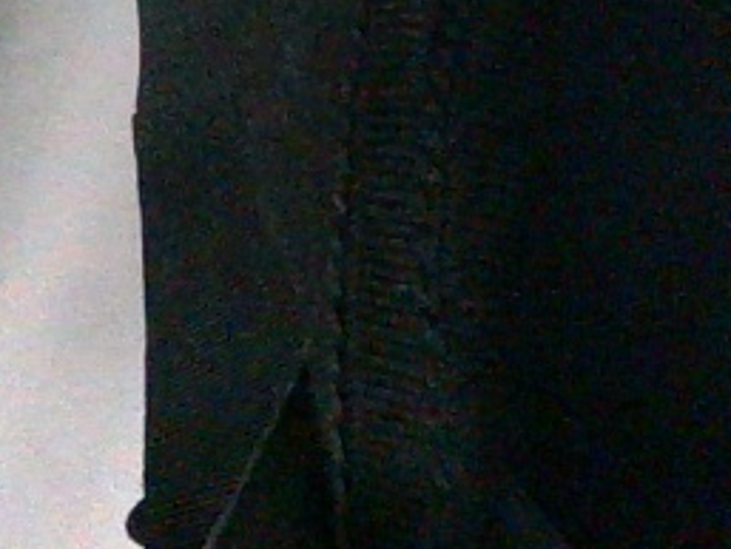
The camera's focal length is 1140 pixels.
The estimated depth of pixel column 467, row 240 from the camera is 7.2 centimetres.
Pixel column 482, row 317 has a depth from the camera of 7.2 centimetres.
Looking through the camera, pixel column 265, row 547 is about 6.8 centimetres away.
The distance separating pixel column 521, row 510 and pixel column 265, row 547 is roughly 1.6 centimetres.
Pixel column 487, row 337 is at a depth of 7.2 centimetres.
